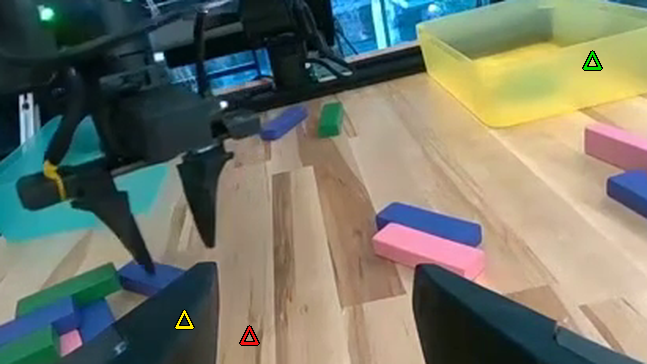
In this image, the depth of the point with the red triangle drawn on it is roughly 32.6 centimetres.
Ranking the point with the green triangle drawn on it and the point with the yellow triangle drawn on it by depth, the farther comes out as the point with the green triangle drawn on it.
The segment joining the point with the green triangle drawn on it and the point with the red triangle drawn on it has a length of 40.4 centimetres.
